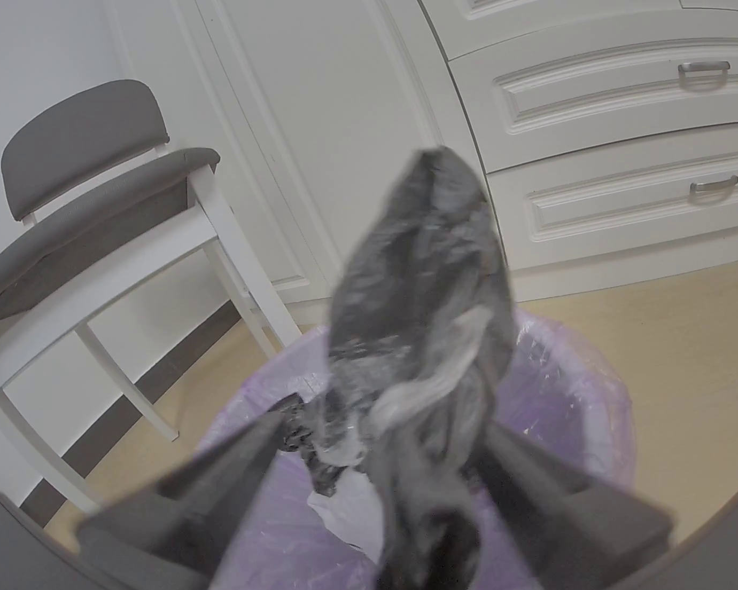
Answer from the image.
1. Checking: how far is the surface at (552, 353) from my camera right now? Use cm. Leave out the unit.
12.0
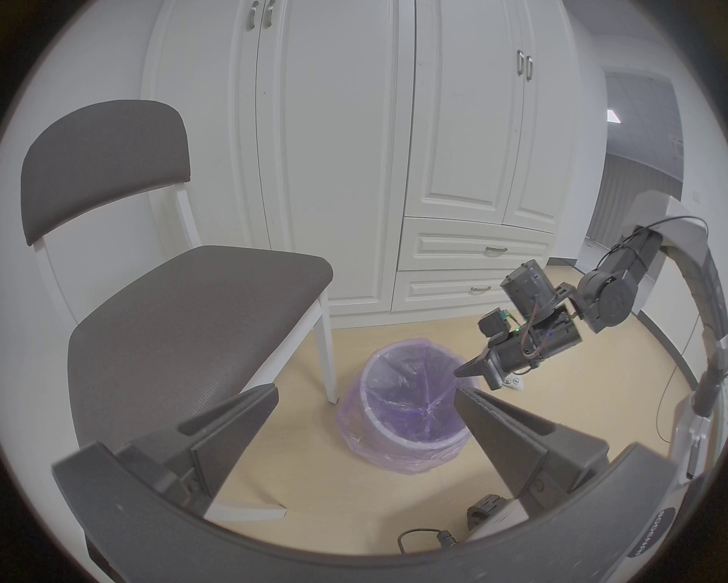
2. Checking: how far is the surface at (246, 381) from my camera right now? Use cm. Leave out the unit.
14.6
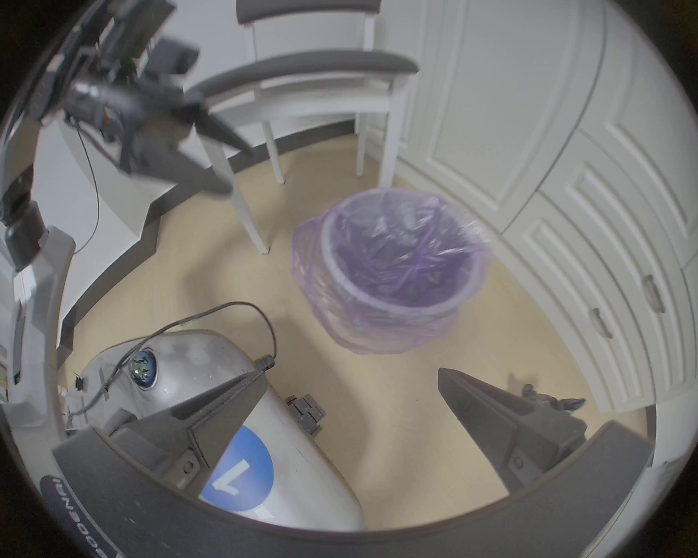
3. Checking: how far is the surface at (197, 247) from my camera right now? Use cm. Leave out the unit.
56.2
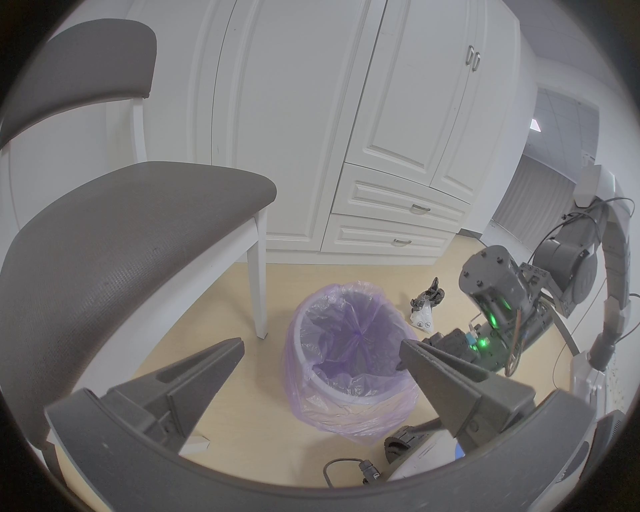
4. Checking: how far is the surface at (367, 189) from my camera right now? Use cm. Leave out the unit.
57.8
